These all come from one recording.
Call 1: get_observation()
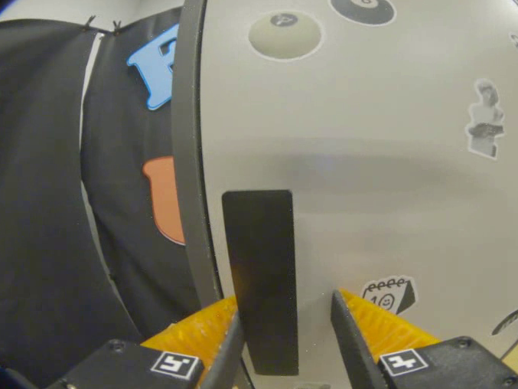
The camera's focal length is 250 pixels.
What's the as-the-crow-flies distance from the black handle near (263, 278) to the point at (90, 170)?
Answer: 85.1cm
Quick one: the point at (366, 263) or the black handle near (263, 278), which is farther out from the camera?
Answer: The point at (366, 263)
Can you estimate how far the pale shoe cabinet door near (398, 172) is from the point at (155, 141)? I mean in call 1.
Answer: 69.4cm
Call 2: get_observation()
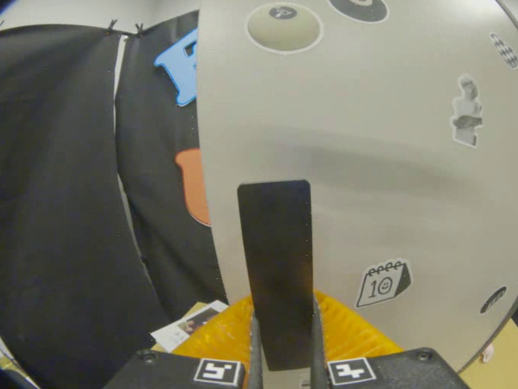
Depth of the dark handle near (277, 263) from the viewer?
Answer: 10.7cm
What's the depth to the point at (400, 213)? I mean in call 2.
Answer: 14.3cm
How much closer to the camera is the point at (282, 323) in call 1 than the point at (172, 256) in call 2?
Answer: 71.3cm
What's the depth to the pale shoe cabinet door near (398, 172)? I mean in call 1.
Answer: 13.1cm
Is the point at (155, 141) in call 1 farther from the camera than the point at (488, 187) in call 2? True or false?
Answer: True
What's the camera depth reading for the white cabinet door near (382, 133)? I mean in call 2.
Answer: 13.4cm
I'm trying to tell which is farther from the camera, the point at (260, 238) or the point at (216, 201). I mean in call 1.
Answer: The point at (216, 201)
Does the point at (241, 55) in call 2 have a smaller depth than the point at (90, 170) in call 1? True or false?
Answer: True
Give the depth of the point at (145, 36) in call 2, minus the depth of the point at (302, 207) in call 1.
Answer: 60.1cm
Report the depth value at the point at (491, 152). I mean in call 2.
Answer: 12.6cm
